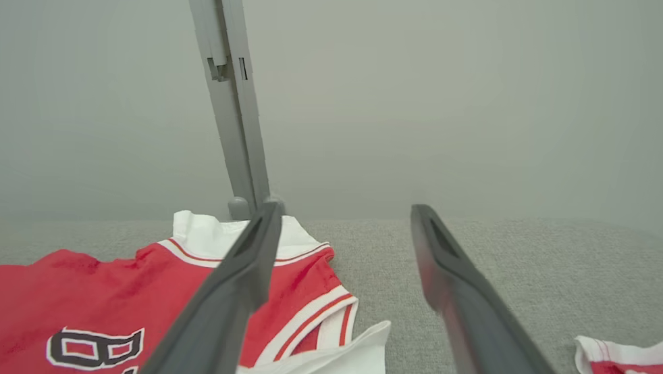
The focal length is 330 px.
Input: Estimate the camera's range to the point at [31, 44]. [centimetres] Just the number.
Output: 54.8
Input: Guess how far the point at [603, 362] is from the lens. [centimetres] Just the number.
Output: 19.4
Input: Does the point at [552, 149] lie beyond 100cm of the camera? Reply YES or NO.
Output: NO
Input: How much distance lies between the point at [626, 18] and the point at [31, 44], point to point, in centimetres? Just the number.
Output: 96.0
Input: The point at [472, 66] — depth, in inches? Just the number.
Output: 20.8
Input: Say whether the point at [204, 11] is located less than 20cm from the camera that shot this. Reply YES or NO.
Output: NO
